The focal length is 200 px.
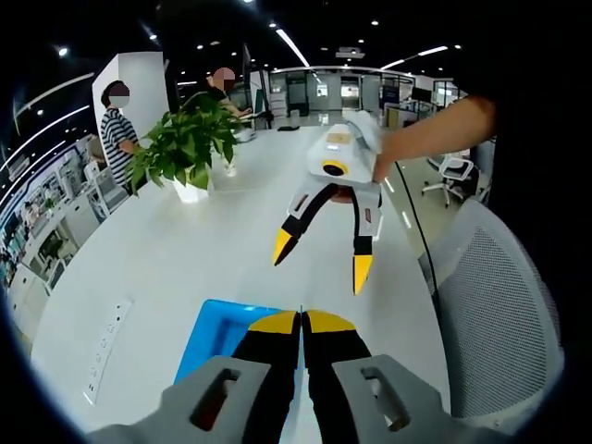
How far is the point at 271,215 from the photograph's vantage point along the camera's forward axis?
0.485m

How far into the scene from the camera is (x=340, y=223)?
0.439 metres

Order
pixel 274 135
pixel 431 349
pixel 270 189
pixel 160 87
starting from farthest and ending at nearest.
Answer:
pixel 160 87
pixel 274 135
pixel 270 189
pixel 431 349

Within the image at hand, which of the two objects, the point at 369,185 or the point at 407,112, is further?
the point at 407,112

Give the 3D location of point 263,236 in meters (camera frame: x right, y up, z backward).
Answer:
(-0.079, -0.030, -0.424)

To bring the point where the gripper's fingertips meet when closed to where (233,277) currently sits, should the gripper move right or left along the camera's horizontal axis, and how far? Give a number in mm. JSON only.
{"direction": "left", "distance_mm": 124}

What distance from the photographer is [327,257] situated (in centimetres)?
36.0

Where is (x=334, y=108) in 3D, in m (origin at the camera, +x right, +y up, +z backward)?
(1.069, 3.457, -5.115)

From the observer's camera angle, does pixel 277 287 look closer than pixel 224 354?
No

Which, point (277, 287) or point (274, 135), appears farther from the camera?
point (274, 135)

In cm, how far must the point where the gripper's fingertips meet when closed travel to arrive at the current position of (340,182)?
16.5

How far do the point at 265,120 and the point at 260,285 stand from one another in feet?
6.388

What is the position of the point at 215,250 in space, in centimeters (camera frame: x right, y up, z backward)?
(-18.4, -6.0, -39.7)

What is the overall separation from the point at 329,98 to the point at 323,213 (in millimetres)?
5850

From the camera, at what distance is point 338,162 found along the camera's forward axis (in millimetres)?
184

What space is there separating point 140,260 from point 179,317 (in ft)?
0.810

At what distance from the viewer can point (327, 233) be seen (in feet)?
1.364

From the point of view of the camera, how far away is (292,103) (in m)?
5.061

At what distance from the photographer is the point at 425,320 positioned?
227mm

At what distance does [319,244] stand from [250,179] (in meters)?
0.413

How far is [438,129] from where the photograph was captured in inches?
8.23

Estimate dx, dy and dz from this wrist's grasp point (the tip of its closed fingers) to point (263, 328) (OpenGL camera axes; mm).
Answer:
(-21, 8, 33)

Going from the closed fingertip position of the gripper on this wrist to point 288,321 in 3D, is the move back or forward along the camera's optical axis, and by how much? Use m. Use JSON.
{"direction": "back", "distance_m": 0.020}

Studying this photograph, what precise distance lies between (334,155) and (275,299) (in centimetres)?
23.3

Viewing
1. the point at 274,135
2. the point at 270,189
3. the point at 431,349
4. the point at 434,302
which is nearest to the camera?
the point at 431,349

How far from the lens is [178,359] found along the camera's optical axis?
0.654 ft

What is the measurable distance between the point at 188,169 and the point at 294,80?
5769mm
